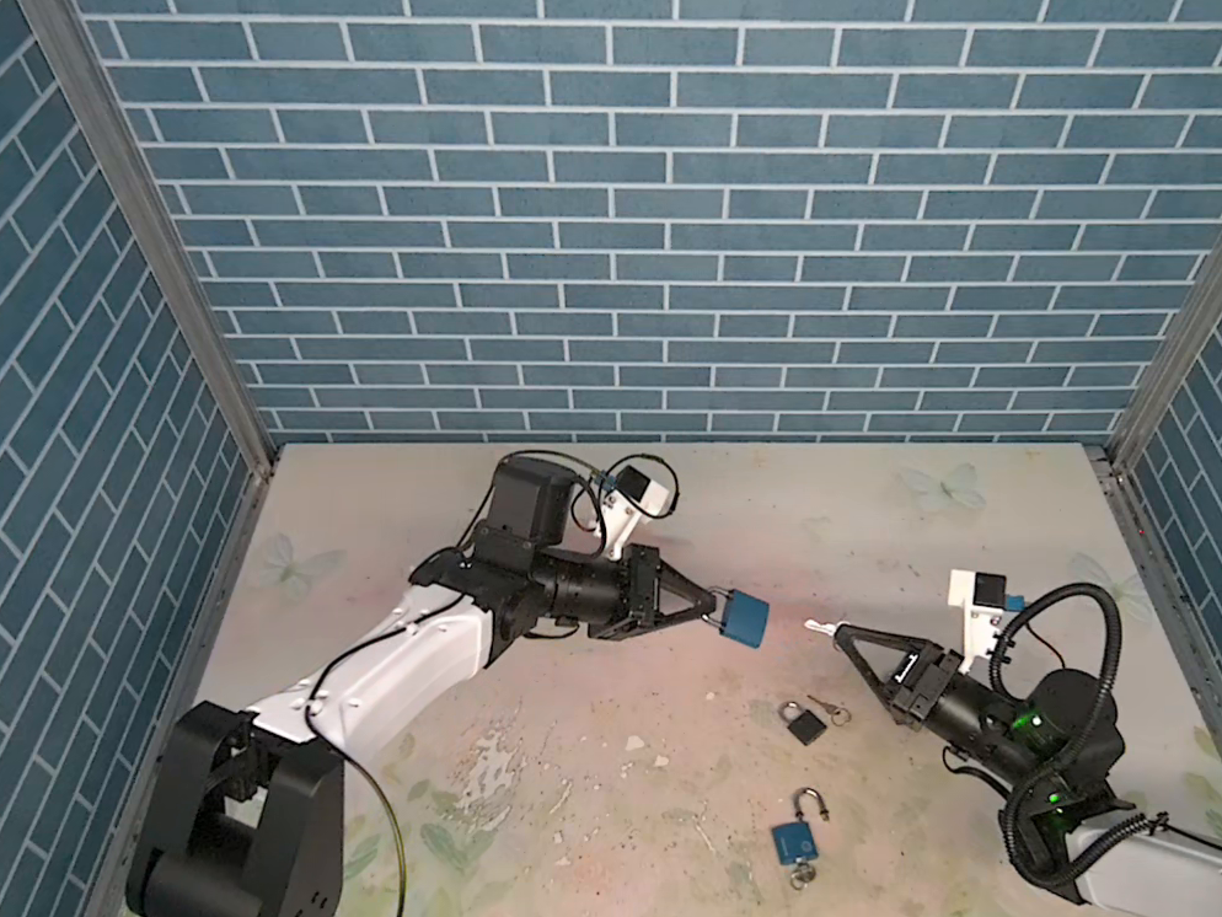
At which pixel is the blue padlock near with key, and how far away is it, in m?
(794, 842), 0.883 m
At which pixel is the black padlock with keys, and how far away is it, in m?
(807, 724), 0.976 m
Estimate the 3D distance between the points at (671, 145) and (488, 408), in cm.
44.0
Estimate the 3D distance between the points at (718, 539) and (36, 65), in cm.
84.1
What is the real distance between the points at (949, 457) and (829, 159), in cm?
46.9
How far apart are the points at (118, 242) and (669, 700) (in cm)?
76.1
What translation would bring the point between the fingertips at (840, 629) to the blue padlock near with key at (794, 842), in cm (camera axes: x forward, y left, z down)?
8.5, 2.7, 21.7
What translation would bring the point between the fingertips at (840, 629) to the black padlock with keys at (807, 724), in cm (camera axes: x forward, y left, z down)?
17.8, 0.0, 12.1
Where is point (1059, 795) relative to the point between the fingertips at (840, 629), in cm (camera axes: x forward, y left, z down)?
-11.7, -14.2, 11.2
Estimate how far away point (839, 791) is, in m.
0.93
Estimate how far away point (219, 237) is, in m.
1.02
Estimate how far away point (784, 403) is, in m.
1.21
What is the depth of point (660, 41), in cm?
85.8
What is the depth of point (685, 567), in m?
1.11
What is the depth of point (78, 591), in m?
0.88
